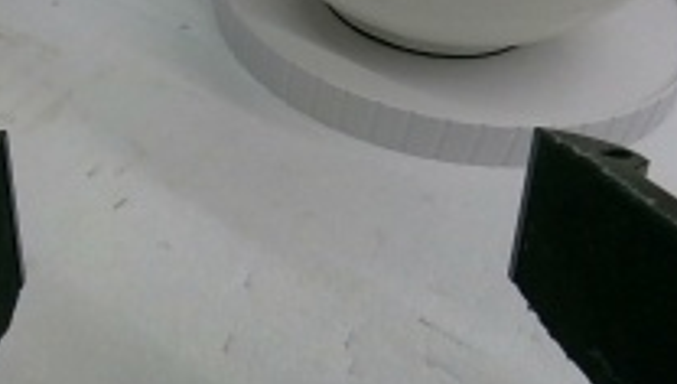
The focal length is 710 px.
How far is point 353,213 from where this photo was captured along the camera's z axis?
0.643 feet

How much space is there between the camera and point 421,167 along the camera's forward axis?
0.213 metres

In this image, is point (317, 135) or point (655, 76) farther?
point (655, 76)

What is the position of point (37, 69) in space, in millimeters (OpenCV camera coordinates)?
(-97, -40, 218)

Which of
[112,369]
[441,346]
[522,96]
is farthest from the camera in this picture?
[522,96]

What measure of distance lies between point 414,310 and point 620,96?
0.338 feet

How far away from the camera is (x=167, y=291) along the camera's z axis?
166 millimetres

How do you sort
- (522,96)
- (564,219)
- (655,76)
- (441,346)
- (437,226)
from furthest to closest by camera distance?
1. (655,76)
2. (522,96)
3. (437,226)
4. (441,346)
5. (564,219)

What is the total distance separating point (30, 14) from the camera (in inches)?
9.40

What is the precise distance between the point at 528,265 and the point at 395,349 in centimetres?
6.3

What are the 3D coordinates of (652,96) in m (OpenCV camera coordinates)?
(0.093, -0.029, 0.235)

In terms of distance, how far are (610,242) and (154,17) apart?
194 mm

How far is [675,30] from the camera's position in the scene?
266mm

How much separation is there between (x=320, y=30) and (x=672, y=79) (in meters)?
0.111

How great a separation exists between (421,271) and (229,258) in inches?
1.92

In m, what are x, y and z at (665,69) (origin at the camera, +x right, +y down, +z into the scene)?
(0.102, -0.038, 0.247)

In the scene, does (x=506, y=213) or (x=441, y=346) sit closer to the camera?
(x=441, y=346)

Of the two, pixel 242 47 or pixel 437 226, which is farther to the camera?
pixel 242 47

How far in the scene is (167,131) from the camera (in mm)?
206

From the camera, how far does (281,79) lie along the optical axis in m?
0.224

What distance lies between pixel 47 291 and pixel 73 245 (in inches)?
0.60

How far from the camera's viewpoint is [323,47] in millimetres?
225

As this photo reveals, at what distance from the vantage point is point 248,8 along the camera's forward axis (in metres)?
0.235
